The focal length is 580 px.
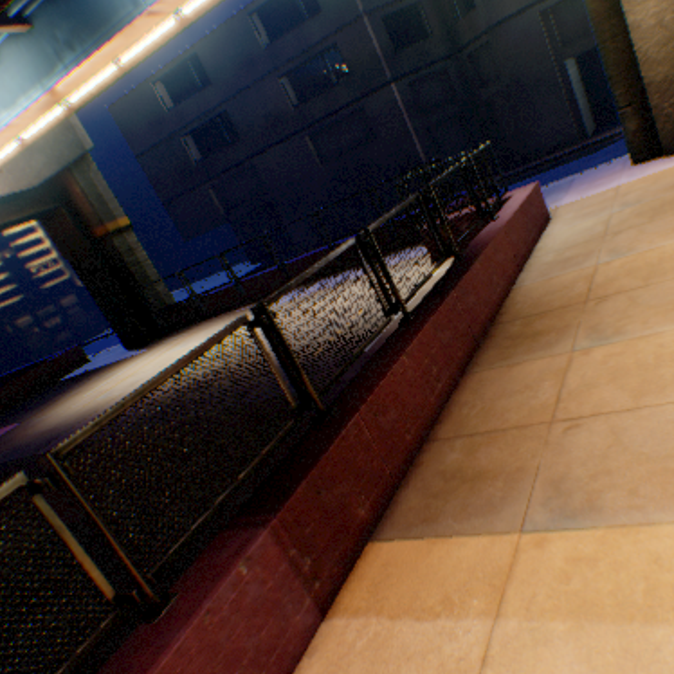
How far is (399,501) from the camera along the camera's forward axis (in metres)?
5.51

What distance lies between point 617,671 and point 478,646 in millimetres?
890

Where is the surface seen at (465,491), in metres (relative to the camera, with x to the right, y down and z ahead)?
(1.20, 1.42, 5.13)

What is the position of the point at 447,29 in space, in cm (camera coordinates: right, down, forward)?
(541, -1452, 2723)

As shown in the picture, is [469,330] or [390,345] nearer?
[390,345]

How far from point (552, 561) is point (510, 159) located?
89.0ft

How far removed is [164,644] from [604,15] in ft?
50.0

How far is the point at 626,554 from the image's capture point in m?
3.60

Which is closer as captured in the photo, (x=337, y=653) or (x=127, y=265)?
(x=337, y=653)

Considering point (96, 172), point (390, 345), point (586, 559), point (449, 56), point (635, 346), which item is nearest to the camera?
point (586, 559)

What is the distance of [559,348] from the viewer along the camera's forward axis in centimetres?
682

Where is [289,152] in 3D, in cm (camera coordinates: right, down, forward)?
(-228, -969, 3125)

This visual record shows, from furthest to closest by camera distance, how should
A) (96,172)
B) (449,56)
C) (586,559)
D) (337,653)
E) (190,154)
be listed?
(190,154) > (449,56) > (96,172) > (337,653) > (586,559)

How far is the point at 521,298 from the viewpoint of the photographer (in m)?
9.11

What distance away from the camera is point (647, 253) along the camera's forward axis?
829 centimetres

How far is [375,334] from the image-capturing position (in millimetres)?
7160

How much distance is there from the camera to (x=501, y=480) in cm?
501

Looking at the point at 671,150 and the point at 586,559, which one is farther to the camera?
the point at 671,150

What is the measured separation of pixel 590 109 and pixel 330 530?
2762 cm

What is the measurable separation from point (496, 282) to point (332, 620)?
6313mm

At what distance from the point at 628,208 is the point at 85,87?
46.4ft

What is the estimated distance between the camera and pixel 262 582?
4.17 m

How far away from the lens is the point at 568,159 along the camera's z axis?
2272cm
